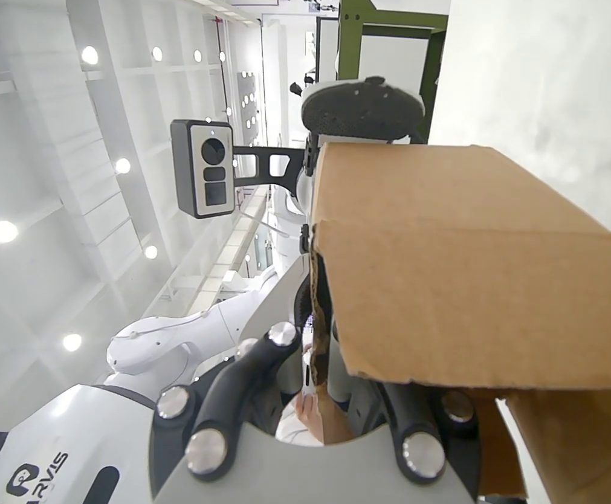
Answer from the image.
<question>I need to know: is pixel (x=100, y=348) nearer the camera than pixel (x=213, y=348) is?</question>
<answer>No.</answer>
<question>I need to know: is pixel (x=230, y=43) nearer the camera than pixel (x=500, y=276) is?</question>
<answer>No.</answer>
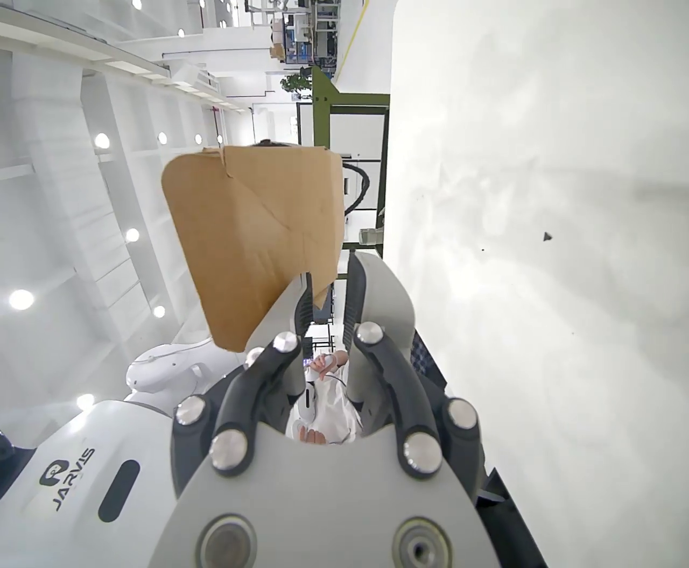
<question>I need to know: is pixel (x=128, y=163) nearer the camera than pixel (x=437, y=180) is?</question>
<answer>No.</answer>
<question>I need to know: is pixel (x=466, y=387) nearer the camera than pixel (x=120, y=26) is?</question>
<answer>Yes.</answer>
